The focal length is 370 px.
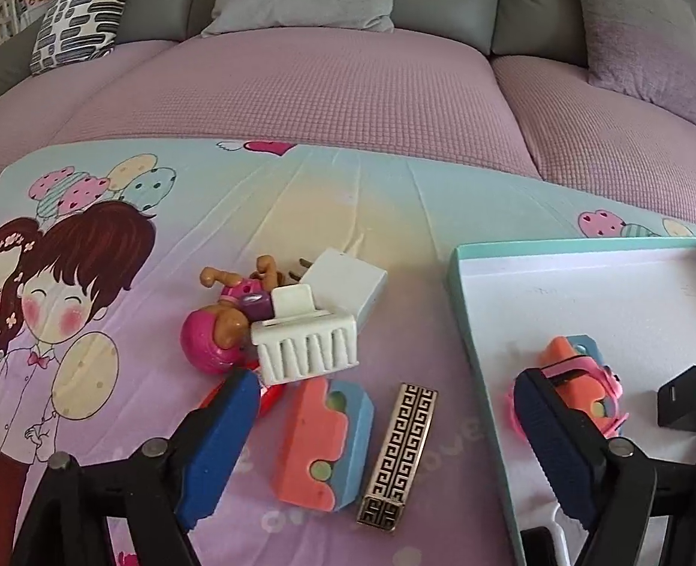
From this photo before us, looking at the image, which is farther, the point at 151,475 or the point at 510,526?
the point at 510,526

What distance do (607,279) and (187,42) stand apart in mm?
842

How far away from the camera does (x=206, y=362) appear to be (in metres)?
0.184

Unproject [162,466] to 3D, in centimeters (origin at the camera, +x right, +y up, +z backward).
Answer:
(-4.3, -4.1, -6.8)

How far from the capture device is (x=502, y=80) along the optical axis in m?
0.616

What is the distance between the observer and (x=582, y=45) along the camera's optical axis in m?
0.577

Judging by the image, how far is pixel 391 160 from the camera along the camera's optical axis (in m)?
0.327

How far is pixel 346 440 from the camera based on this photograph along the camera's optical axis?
17.0 centimetres

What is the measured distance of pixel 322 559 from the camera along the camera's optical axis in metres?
0.145

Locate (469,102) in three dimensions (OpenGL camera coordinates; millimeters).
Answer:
(160, 243, -434)

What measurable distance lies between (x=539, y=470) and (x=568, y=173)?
0.362m

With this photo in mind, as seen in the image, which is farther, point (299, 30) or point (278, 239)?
point (299, 30)

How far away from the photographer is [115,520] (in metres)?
0.144

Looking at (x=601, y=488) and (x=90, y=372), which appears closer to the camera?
(x=601, y=488)

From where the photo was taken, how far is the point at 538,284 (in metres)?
0.238

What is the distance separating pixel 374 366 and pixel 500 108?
435 millimetres

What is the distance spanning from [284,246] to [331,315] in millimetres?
95
